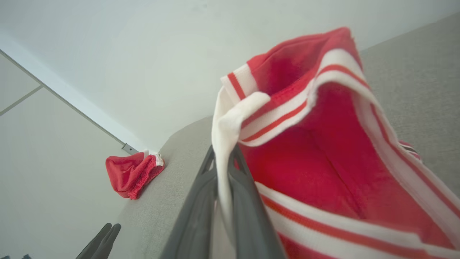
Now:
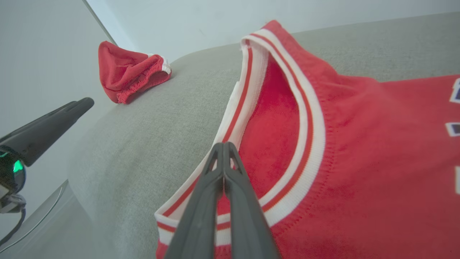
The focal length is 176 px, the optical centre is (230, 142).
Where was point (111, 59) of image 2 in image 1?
[117, 168]
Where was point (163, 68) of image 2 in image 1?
[157, 163]
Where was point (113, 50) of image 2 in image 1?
[117, 161]
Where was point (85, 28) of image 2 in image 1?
[88, 135]
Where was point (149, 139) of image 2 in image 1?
[159, 231]
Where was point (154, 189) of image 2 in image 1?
out of view
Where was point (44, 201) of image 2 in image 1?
out of view
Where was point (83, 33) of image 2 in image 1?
[87, 140]
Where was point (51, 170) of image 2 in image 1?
out of view
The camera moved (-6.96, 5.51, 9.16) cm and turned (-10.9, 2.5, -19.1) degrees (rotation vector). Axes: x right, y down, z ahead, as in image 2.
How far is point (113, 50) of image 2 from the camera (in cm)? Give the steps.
In image 1: (117, 161)
Lens distortion: small
Without the rotation = (117, 161) rotated by (10.9, -2.5, 19.1) degrees = (109, 87)
Disparity in y = 87 - 50 = 37 px
Pixels from centre = 87 - 142 = -55 px
Depth = (focal length × move down - pixels from centre × move ahead) / disparity = (176 × 5.51 - (-55) × 9.16) / 37 = (969.76 - (-503.8)) / 37 = 1473.56 / 37 = 39.8 cm
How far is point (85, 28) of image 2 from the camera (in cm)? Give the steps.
In image 1: (88, 135)
Lens distortion: too large to triangulate
Depth ≈ 79.1 cm
